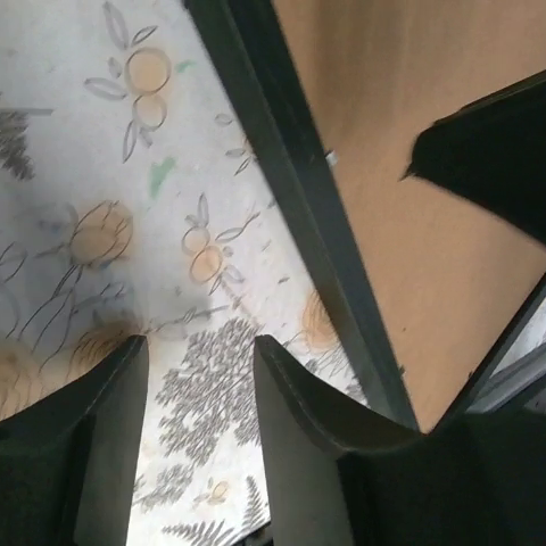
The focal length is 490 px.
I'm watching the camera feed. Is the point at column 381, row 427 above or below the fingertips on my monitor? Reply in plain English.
In the 2D image, the point at column 381, row 427 is below the fingertips.
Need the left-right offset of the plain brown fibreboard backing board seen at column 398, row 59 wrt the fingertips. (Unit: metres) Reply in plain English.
Taken left-right from the claw, the plain brown fibreboard backing board seen at column 398, row 59 is located 0.068 metres to the right.
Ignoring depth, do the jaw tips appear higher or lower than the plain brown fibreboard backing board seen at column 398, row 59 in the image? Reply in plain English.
The jaw tips are lower in the image.
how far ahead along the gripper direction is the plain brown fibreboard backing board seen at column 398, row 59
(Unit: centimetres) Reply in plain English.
The along-axis distance from the fingertips to the plain brown fibreboard backing board seen at column 398, row 59 works out to 8.5 centimetres.
